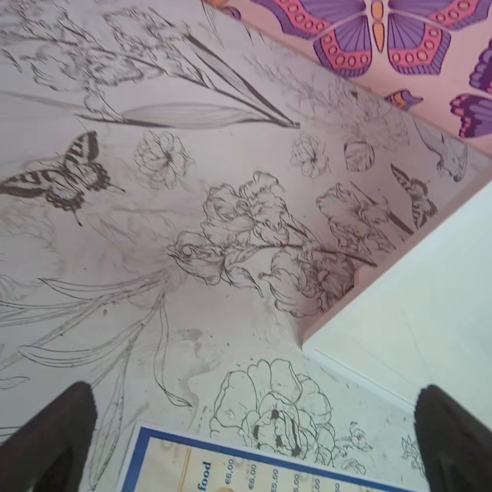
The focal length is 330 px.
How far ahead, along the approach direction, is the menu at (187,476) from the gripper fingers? 65 mm
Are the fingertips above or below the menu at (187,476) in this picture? above
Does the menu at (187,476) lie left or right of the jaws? left
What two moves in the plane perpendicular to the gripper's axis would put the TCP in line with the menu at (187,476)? left 49 mm / down 164 mm
